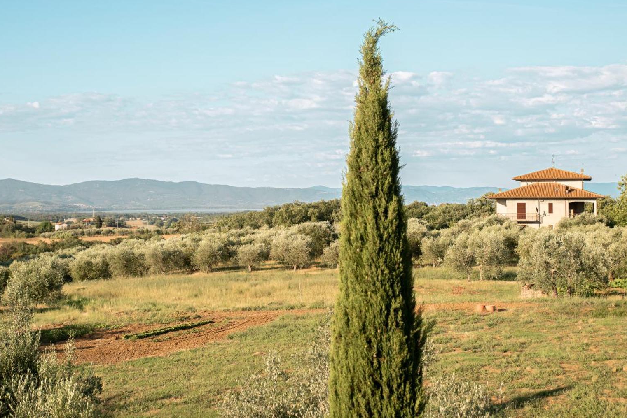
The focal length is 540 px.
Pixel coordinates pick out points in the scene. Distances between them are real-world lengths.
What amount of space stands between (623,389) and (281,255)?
31488mm

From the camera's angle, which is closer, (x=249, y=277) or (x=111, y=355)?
(x=111, y=355)

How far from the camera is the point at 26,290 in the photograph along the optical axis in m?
19.0

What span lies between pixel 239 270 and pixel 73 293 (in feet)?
50.5

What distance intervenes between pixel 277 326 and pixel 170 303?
7.90 meters

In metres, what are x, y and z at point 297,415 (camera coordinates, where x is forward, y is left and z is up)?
(6.69, 0.20, -2.51)

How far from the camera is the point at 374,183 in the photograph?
5.93 m

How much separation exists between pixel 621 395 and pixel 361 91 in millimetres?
7929

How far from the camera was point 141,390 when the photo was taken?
11855 mm

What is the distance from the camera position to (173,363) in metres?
14.2

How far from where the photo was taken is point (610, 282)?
83.6 ft

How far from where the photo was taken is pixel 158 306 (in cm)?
2325

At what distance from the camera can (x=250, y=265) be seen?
4041 centimetres

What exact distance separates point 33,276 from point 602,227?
33913mm

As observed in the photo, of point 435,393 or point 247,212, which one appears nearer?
point 435,393

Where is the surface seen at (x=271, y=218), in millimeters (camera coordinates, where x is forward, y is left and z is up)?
(66229, 5185, -1123)

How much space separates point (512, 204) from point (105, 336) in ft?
132

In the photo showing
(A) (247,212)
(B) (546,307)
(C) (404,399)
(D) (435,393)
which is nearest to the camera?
(C) (404,399)

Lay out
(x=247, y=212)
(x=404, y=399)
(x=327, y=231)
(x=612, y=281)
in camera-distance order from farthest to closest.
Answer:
(x=247, y=212) > (x=327, y=231) > (x=612, y=281) > (x=404, y=399)

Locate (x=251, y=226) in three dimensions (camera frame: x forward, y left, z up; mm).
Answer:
(64621, 7434, -2137)

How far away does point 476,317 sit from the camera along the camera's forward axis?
18.5 meters

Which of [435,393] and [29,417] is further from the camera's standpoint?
[435,393]

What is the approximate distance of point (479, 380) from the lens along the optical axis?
11.1 m
